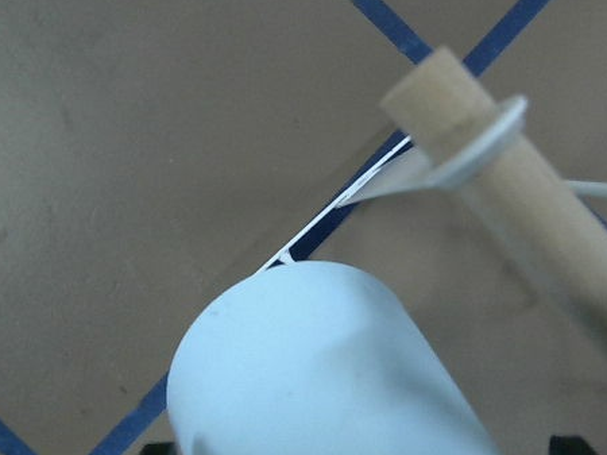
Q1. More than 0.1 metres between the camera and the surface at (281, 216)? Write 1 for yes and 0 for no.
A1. 1

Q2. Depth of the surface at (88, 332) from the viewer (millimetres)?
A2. About 260 millimetres.

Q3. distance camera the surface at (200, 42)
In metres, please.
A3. About 0.262 metres.

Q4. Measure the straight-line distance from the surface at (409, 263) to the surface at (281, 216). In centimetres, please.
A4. About 5.8 centimetres.

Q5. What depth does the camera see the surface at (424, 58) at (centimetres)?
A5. About 26.4 centimetres.

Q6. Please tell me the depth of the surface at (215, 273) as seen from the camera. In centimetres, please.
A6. About 26.1 centimetres.

